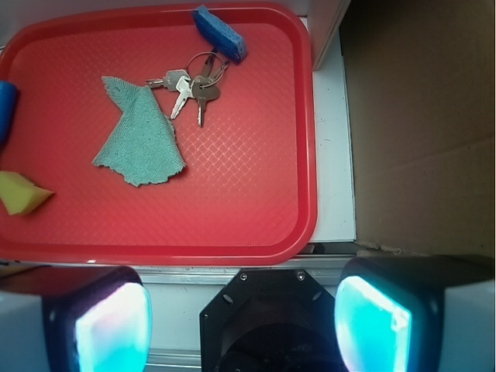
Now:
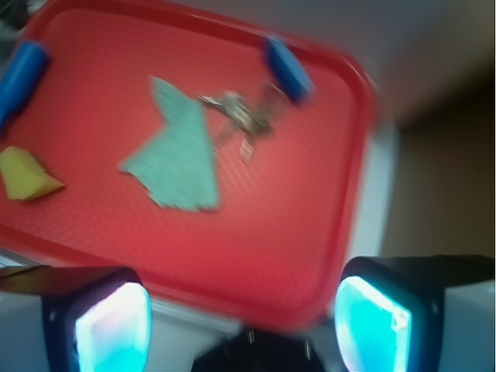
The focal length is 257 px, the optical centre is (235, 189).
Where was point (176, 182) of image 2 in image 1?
[144, 161]
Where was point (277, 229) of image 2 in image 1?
[246, 177]
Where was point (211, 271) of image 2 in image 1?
[196, 231]
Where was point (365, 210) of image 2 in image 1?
[327, 137]
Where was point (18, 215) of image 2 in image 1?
[24, 229]
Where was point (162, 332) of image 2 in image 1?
[168, 298]
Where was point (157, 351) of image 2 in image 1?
[169, 317]
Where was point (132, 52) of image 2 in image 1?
[80, 63]
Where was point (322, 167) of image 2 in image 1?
[274, 110]
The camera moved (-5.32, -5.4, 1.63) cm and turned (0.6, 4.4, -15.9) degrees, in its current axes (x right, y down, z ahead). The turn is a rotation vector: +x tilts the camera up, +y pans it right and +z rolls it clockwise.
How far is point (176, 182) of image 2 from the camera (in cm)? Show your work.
In image 1: (144, 161)
Lens distortion: small
Corrected for the turn = (144, 161) rotated by (-0.6, -4.4, 15.9) degrees = (133, 136)
Disparity in y = 136 - 182 = -46 px
Pixels from centre = 136 - 189 = -53 px
Depth = (focal length · move down - pixels from centre · move ahead) / disparity = (257 · (-5.4) - (-53) · 1.63) / (-46) = (-1387.8 - (-86.39)) / (-46) = -1301.41 / (-46) = 28.3 cm
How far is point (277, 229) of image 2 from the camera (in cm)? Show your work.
In image 1: (246, 177)
Lens distortion: small
Corrected for the turn = (246, 177) rotated by (-0.6, -4.4, 15.9) degrees = (229, 180)
Disparity in y = 180 - 229 = -49 px
Pixels from centre = 180 - 189 = -9 px
Depth = (focal length · move down - pixels from centre · move ahead) / disparity = (257 · (-5.4) - (-9) · 1.63) / (-49) = (-1387.8 - (-14.67)) / (-49) = -1373.13 / (-49) = 28.0 cm
